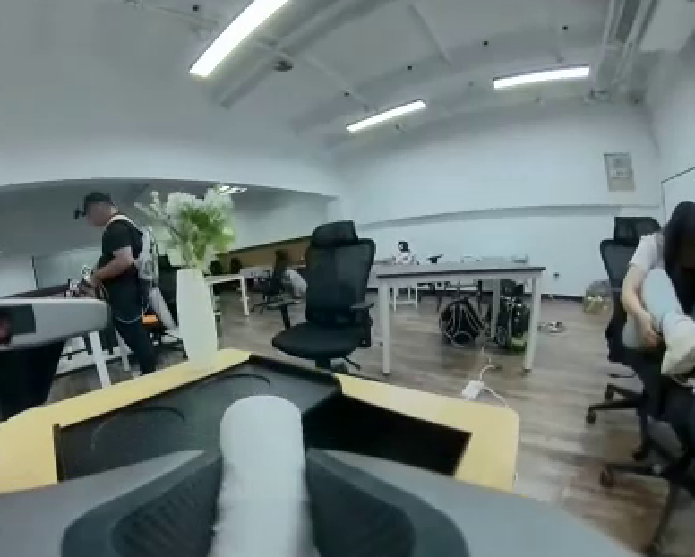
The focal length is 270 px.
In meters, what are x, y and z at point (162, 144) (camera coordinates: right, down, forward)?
(-2.179, -1.802, 2.745)

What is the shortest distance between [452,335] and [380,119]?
300.9 centimetres

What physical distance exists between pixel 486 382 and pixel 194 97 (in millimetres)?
4650

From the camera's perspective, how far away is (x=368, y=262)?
5.705 ft

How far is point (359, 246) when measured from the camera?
5.818 ft

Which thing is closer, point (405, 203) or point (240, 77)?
point (240, 77)

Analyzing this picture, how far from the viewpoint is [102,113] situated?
210.6 cm

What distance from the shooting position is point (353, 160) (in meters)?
5.42

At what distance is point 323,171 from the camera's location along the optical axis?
540.8 centimetres

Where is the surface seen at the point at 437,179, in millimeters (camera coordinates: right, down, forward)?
(1587, -1685, 4756)

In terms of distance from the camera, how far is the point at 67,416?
0.791 ft

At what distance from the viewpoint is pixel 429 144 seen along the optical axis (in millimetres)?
4701

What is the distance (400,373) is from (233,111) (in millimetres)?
4255

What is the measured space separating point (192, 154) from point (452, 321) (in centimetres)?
365.7

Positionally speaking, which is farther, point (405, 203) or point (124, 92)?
point (405, 203)

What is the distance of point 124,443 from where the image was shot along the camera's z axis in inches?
5.28

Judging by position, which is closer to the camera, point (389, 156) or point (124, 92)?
point (124, 92)
